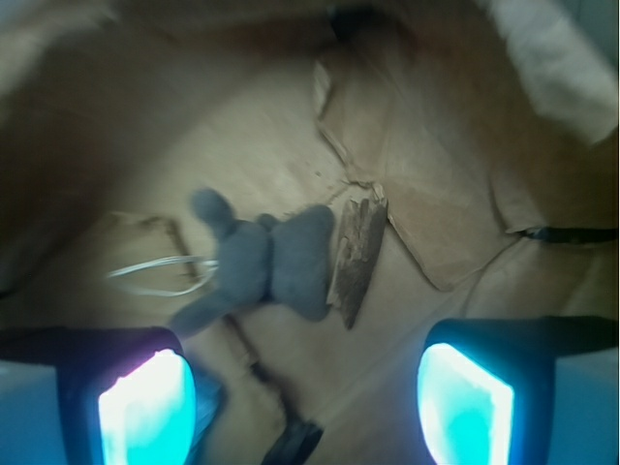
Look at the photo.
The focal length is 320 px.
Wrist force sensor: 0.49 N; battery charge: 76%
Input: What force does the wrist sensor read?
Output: The wrist force sensor reads 0.49 N.
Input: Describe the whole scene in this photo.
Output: The camera looks down on a creased brown papery surface in dim light. A grey soft toy with a thin white loop lies next to a rough piece of wood. Two gripper fingers glowing bright cyan reach in from the bottom corners.
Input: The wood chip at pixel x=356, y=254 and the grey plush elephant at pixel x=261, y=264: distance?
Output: Roughly 2.0 inches in a straight line.
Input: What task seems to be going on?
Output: Reaching in to pick something up
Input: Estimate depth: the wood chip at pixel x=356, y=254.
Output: Maybe 6.5 inches.
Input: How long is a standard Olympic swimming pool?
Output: A standard Olympic swimming pool is 50 metres long.
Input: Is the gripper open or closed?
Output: Open
